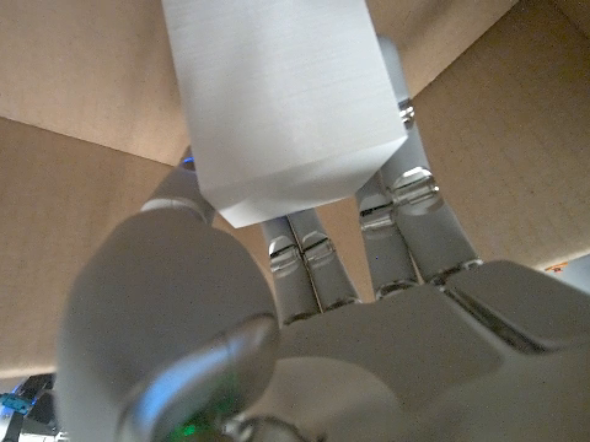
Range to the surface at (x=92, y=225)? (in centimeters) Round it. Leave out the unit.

16

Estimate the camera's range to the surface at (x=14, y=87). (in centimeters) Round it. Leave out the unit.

14

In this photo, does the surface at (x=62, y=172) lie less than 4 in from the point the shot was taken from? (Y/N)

N

